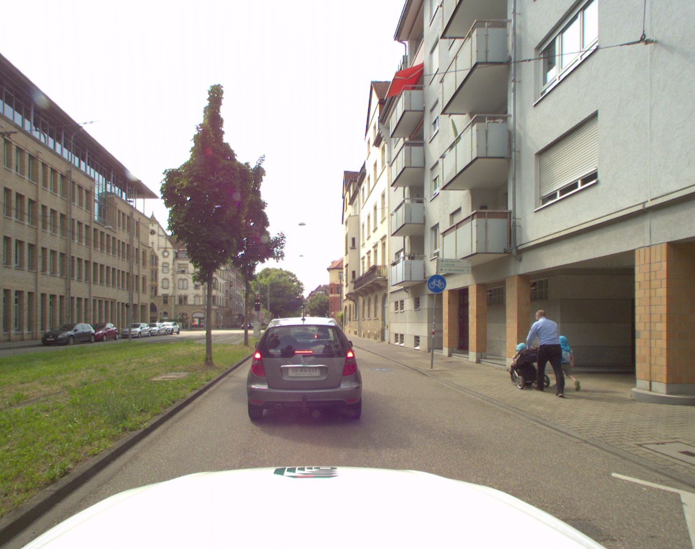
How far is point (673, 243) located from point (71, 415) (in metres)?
10.4

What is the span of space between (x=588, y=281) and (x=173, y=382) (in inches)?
468

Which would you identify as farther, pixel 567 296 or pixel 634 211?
pixel 567 296

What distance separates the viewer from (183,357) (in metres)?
14.5

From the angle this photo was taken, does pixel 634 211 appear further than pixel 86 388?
Yes

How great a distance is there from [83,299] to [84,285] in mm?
1348

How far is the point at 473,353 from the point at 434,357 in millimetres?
2120

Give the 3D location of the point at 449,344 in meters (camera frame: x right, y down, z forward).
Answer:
(4.25, 2.99, 16.84)

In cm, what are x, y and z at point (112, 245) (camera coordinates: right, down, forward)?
(-2532, -308, 3913)

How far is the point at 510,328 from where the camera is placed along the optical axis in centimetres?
1217

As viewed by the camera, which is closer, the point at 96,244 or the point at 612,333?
the point at 612,333

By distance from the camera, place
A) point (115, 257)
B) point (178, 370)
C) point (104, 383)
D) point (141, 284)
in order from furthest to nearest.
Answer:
point (141, 284) → point (115, 257) → point (178, 370) → point (104, 383)

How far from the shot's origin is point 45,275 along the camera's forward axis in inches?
1086

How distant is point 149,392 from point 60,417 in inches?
54.1

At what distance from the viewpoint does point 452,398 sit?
7.88m

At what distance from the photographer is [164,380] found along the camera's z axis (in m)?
8.41

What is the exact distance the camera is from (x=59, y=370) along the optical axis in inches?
401

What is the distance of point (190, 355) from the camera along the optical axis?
48.7 feet

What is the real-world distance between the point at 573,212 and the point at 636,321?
9.82 feet

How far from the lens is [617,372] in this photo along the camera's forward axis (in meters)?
10.8

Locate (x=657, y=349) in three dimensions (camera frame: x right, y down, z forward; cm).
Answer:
(544, 137, 750)

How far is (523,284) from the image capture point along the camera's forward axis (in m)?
12.0

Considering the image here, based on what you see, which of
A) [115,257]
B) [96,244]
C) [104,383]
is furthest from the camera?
[115,257]
